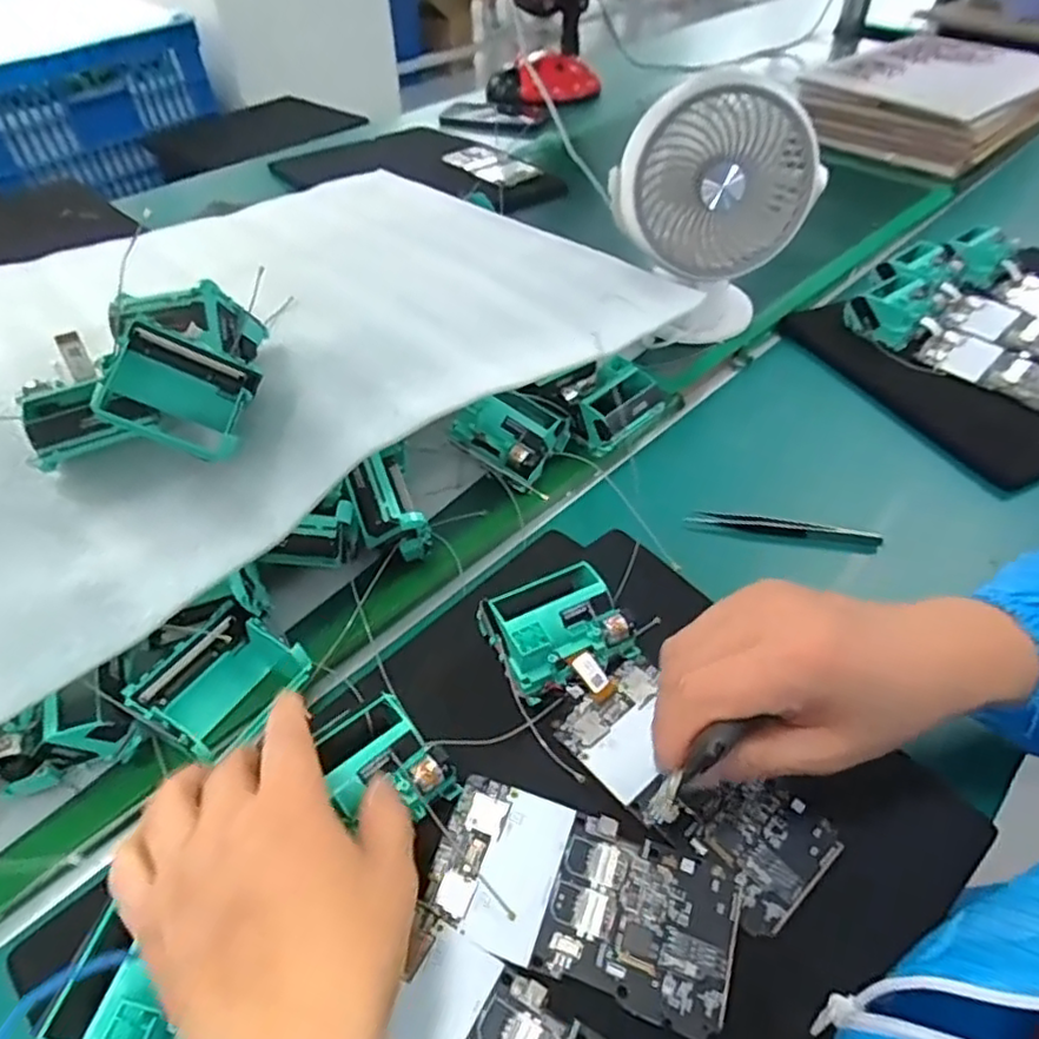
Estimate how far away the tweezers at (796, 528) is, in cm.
47.5
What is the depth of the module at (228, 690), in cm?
36.0
